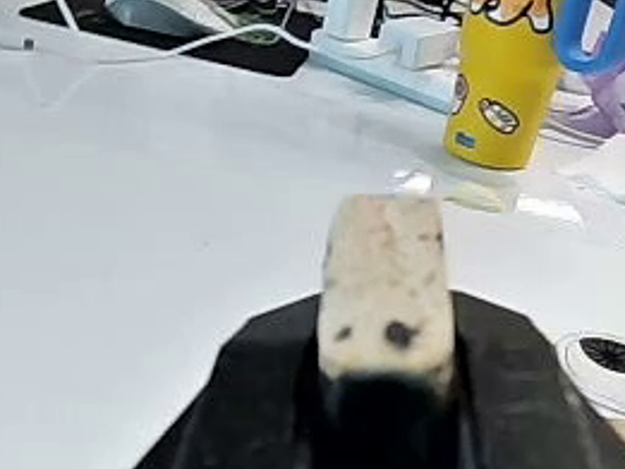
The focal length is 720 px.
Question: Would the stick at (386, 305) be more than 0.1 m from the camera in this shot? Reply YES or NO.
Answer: NO

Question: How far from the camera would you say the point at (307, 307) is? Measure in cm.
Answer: 8.6 cm

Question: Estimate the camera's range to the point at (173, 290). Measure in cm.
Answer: 31.4 cm

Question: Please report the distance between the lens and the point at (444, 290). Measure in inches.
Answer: 2.8 in

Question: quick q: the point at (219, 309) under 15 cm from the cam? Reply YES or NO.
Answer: NO

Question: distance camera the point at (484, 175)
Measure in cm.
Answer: 48.3 cm

